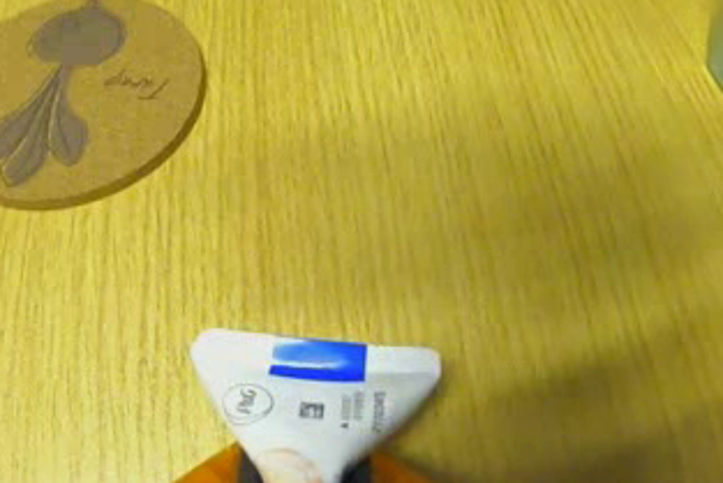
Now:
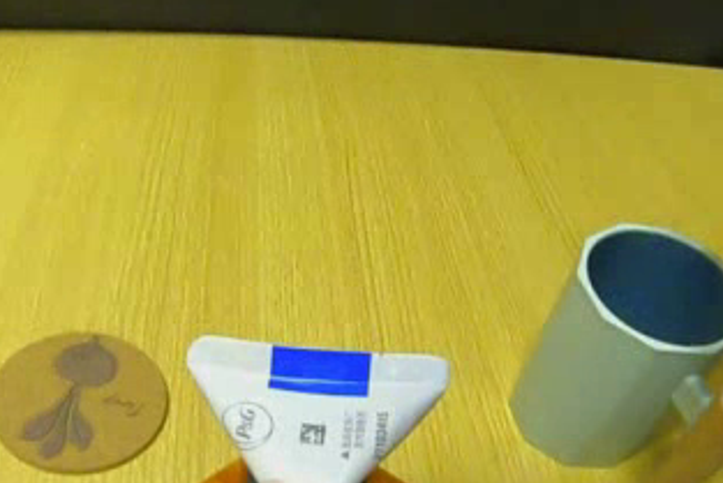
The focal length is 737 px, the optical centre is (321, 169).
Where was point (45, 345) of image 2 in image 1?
[20, 20]
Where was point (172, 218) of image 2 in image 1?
out of view
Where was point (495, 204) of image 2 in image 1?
out of view
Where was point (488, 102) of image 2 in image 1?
out of view
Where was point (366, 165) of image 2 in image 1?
out of view
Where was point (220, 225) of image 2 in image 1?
out of view
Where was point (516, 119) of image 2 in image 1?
out of view
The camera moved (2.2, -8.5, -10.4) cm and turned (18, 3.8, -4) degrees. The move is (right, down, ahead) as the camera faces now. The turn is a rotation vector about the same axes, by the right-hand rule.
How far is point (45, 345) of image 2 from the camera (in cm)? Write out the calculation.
Same point in image 1: (20, 20)
Lens distortion: too large to triangulate
Depth by eye ≈ 32.0 cm
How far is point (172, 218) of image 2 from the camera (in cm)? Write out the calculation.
Same point in image 1: out of view, so can't triangulate
Depth by eye ≈ 41.2 cm
